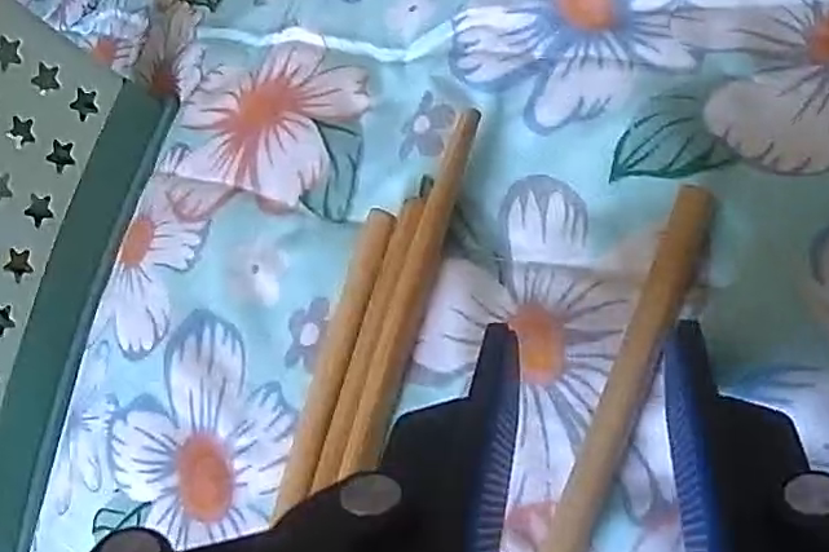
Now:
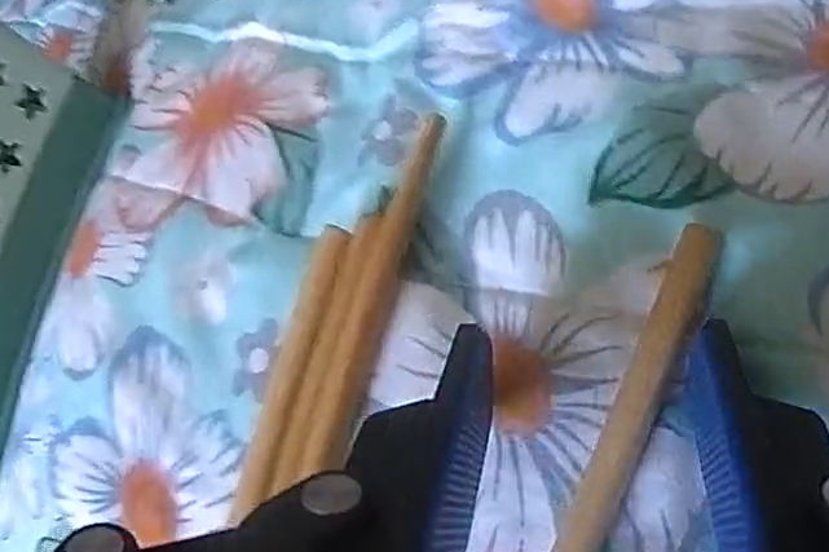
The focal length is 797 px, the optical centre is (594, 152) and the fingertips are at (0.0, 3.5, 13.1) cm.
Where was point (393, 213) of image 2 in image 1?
[434, 199]
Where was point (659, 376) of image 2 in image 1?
[658, 323]
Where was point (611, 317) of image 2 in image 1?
[622, 277]
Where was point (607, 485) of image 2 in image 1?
[614, 426]
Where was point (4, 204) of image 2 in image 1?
[59, 201]
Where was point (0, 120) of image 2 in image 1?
[55, 122]
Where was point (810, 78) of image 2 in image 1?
[809, 70]
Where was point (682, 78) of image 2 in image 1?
[693, 70]
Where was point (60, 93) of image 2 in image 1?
[111, 96]
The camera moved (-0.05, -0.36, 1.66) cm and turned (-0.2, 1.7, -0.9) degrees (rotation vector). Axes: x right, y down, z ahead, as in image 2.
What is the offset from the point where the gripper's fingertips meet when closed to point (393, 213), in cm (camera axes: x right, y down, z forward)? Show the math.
Match in image 1: (434, 199)
Lens distortion: too large to triangulate
Depth by eye ≈ 15.4 cm
Right of the camera = (x − centre x) × depth / focal length = (393 − 594) × 15.4 / 797 = -3.9 cm
Down from the camera = (y − centre y) × depth / focal length = (213 − 152) × 15.4 / 797 = 1.2 cm
Offset = (right, down, depth) − fingertips = (-3.9, 1.2, 15.4) − (0.0, 3.5, 13.1) = (-3.9, -2.3, 2.3) cm
Would the fingertips close on that exact spot? no
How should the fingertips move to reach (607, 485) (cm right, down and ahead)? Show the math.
Match in image 1: (614, 426)
Lens distortion: too large to triangulate
Depth by eye ≈ 11.5 cm
Right of the camera ≈ 0.2 cm
Down from the camera ≈ 5.1 cm
Offset = (right, down, depth) − fingertips = (0.2, 5.1, 11.5) − (0.0, 3.5, 13.1) = (0.2, 1.6, -1.6) cm
Would the fingertips close on that exact spot? maybe
